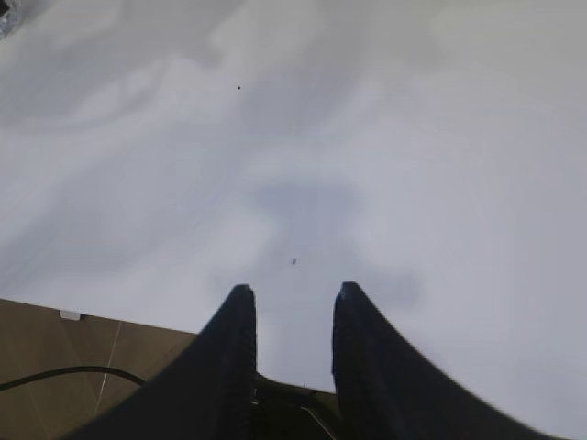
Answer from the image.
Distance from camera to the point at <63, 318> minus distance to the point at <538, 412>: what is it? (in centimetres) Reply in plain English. I'd say 90.7 cm.
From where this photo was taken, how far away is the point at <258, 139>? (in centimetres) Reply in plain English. I'd say 43.9 cm.
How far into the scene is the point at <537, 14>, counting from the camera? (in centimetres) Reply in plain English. About 43.2 cm.
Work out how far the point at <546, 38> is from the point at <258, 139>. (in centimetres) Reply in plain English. Close to 28.5 cm.
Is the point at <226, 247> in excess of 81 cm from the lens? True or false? false
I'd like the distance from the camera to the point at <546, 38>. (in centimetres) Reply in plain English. Around 42.2 cm.
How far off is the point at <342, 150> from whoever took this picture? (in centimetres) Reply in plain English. Maybe 42.0 cm.
